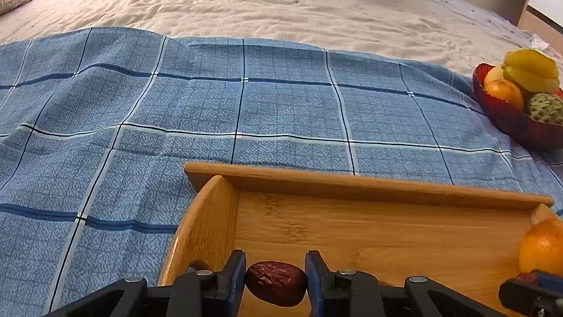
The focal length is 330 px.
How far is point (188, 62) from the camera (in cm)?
37.7
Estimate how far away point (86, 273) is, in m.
0.185
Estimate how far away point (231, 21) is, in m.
0.534
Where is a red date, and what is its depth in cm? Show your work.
Position in the image: (277, 283)
Opposite edges: (271, 304), (280, 261)
Span in pixels = √((280 − 271)² + (304 − 261)²) = 44 px
True span ≈ 1.9 cm
Distance from the camera = focal length × true span / span in pixels = 330 × 1.9 / 44 = 14.2 cm
